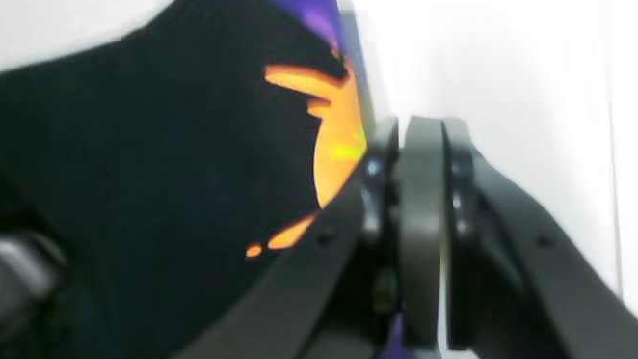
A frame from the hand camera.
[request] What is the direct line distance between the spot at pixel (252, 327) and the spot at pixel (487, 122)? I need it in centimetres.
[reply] 15.8
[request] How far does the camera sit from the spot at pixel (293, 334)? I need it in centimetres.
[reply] 6.7
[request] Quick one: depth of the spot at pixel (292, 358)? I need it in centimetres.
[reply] 6.4
